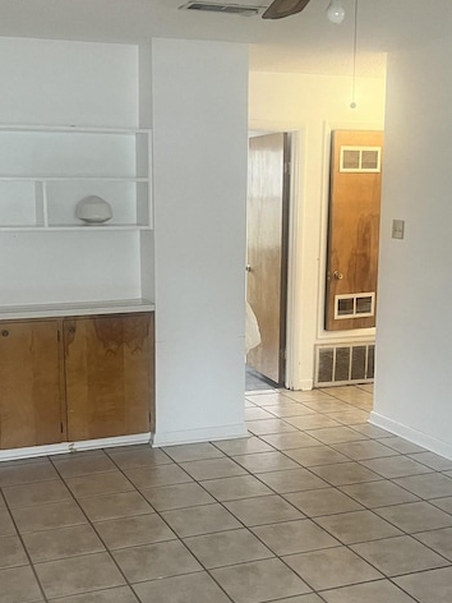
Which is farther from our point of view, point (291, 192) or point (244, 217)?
point (291, 192)

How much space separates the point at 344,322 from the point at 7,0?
12.1ft

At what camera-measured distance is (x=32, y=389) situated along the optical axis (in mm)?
4430

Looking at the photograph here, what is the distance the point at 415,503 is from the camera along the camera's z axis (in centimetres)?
391

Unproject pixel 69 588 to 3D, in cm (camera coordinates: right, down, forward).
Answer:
(-61, 112, 300)

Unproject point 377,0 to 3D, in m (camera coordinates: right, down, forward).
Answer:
(0.68, -1.35, 3.62)

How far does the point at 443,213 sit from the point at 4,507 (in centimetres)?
291

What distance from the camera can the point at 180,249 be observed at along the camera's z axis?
15.5ft

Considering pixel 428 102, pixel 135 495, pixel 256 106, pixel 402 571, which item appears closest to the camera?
pixel 402 571

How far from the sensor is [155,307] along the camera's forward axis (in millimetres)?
4695

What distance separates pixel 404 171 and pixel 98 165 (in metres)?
1.89

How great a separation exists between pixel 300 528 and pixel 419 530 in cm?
55

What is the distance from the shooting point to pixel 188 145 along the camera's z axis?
15.4 feet

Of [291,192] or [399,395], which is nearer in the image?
[399,395]

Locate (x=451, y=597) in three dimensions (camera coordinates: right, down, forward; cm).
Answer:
(86, 113, 296)

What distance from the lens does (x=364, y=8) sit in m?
3.77

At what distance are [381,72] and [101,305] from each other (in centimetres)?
264

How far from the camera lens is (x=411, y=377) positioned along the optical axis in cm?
493

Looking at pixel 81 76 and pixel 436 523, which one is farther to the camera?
pixel 81 76

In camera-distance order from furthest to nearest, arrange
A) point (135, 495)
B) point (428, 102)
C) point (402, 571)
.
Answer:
point (428, 102), point (135, 495), point (402, 571)

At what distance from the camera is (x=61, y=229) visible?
452cm

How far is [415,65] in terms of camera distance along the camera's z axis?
15.8 feet

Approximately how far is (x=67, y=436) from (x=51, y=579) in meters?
1.54
